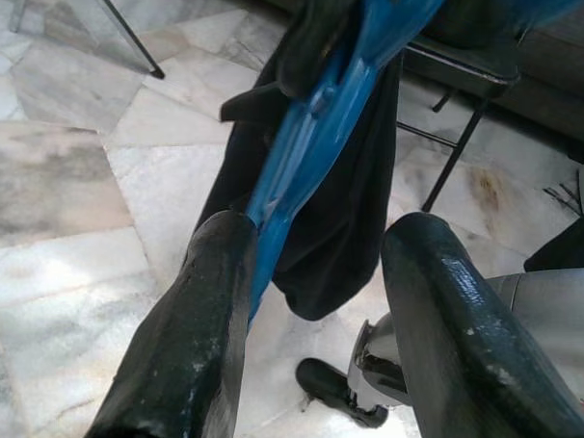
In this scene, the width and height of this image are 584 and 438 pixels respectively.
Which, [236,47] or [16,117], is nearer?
[16,117]

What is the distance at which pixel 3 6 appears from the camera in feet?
3.511

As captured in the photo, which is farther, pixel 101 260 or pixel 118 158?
pixel 118 158

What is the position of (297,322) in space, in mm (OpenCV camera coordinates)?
(11, 212, 787)

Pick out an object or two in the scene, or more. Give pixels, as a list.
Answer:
- blue hanger (306, 152)

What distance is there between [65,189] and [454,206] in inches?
38.02

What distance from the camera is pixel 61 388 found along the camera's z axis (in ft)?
2.107

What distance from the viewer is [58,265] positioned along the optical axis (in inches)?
29.34

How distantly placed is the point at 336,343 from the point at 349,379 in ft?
0.706

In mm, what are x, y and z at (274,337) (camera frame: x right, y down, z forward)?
(-35, 234, 761)

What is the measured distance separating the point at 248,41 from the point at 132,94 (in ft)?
1.375

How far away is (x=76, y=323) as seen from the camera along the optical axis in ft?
2.289

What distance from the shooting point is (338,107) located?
4.91 inches

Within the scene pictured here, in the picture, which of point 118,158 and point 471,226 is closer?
point 118,158

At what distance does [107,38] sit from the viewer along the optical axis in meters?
1.082

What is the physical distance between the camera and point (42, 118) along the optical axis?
35.87 inches

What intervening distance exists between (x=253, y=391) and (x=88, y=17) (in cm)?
111.8

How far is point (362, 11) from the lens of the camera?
0.117 meters
